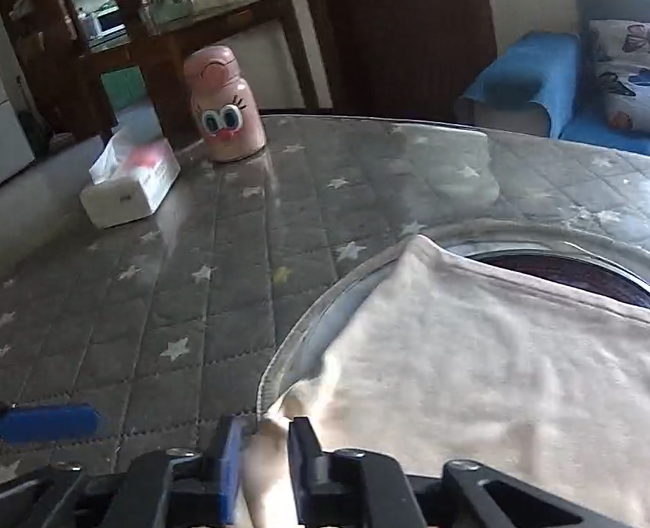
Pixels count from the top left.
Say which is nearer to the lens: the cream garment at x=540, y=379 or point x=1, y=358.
The cream garment at x=540, y=379
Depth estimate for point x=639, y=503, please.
Around 206 millimeters
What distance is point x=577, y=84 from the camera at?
Around 1439 millimeters
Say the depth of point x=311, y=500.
Around 90 millimeters
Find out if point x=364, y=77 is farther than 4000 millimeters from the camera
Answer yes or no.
No
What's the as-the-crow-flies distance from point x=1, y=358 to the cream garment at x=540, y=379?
Around 450 millimeters
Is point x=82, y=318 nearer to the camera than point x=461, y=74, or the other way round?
Point x=82, y=318
